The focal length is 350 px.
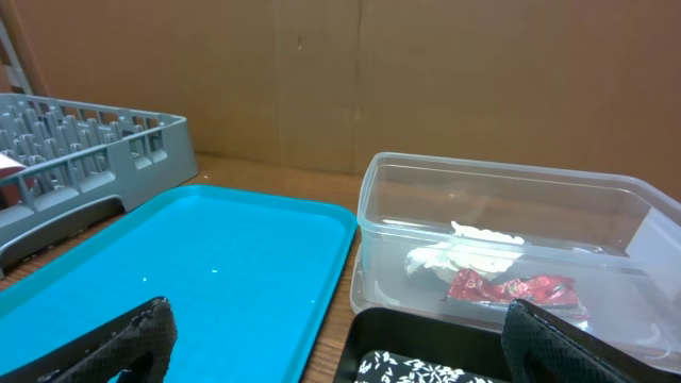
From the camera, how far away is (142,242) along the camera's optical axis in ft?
1.406

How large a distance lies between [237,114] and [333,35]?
0.239 metres

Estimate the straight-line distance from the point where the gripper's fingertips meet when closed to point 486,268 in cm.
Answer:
23.0

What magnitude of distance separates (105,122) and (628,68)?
87.6 centimetres

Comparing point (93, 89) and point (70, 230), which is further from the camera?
point (93, 89)

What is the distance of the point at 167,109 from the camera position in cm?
71.0

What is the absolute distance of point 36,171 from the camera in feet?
1.266

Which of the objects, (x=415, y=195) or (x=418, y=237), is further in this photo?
(x=415, y=195)

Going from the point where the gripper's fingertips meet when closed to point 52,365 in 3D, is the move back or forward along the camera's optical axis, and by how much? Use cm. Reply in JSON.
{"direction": "back", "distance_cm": 3.6}

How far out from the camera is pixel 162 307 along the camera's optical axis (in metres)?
0.090

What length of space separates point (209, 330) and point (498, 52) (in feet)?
1.694

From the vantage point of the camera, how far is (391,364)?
28.7cm

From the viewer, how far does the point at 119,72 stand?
707 millimetres

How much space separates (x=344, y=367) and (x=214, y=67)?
573 mm

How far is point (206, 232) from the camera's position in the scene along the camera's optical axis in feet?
1.487

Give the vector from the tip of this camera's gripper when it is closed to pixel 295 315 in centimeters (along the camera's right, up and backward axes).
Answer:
(-4.0, -8.6, -23.7)

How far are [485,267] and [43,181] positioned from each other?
48.6cm

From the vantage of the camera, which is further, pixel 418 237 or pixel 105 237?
pixel 105 237

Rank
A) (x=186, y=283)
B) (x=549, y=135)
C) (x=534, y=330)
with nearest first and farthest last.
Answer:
(x=534, y=330) → (x=186, y=283) → (x=549, y=135)

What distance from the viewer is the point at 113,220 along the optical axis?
47.6cm

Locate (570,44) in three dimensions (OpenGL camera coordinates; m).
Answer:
(0.322, 0.202, -0.472)

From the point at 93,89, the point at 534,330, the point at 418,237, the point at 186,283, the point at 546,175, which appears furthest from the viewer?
the point at 93,89

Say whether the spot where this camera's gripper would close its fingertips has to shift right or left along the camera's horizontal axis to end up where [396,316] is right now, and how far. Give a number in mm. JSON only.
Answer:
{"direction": "right", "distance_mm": 49}

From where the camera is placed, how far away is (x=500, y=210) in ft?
1.480

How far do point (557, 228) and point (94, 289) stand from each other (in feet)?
1.785

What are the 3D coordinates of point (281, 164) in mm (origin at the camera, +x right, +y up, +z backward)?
(-111, 51, -686)

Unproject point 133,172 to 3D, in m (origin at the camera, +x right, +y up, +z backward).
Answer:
(-0.298, 0.025, -0.501)
